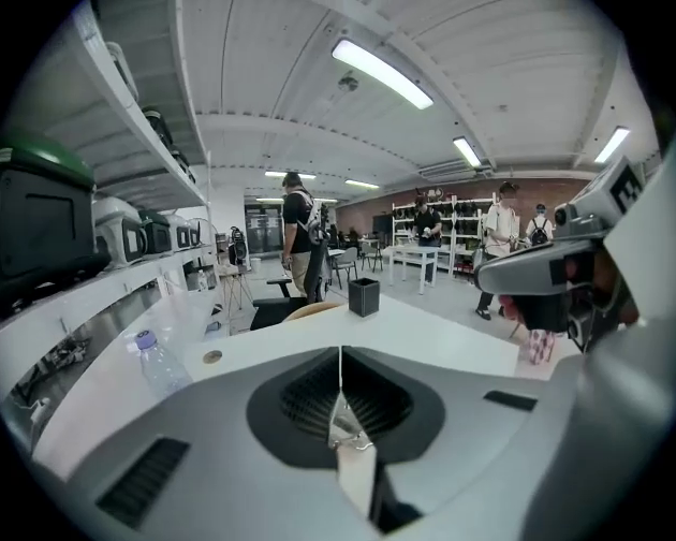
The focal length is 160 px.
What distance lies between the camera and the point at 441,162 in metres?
3.169

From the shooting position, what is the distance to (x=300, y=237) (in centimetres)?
154.6

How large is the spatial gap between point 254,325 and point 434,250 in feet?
9.391

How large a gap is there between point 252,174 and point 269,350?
4.692 m

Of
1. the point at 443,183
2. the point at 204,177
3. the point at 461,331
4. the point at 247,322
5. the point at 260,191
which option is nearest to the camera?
the point at 461,331

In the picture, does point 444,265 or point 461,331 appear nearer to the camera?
point 461,331

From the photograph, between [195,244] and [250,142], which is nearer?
[195,244]

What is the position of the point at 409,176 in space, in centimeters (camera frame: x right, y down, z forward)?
(213.8, -281.9, 425.1)

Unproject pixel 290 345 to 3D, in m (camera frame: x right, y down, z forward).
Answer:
(-0.136, 0.213, 0.429)

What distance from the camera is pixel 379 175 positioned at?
436.5cm

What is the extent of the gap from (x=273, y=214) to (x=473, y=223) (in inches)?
230.70

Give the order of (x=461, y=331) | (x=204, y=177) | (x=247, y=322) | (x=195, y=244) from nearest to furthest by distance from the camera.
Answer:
1. (x=461, y=331)
2. (x=195, y=244)
3. (x=247, y=322)
4. (x=204, y=177)

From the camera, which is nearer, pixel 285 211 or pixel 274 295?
pixel 285 211

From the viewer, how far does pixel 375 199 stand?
17.150 feet

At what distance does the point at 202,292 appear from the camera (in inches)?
48.45

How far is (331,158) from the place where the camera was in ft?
10.758

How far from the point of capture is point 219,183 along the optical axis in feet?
11.791

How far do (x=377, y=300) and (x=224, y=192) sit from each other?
16.908 ft

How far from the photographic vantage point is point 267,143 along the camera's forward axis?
2370 millimetres

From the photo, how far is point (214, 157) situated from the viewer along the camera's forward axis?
2.361 metres

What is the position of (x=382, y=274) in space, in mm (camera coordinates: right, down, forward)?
(1093, 92, 3906)

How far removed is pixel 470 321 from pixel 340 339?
2.217 metres

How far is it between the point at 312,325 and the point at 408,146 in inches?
147.50
